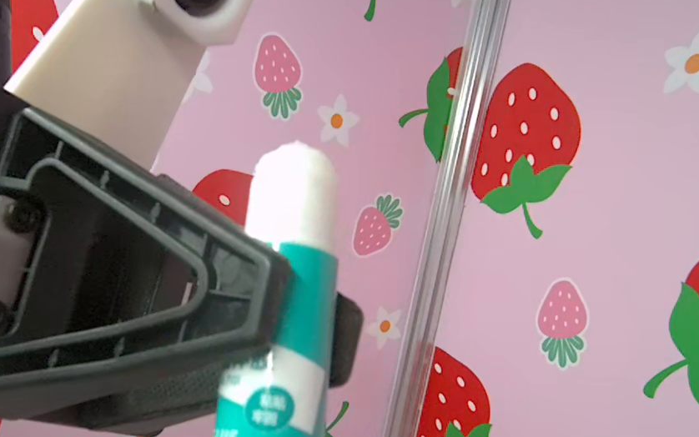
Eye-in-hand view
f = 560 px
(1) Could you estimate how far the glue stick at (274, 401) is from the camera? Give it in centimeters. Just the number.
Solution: 9.7
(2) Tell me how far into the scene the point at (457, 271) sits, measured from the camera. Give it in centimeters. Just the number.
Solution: 88.7
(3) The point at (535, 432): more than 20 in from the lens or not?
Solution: yes
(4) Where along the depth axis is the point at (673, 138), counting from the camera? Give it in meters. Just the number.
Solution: 0.670
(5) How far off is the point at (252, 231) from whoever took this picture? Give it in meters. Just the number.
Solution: 0.114
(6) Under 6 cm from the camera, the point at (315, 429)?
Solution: no
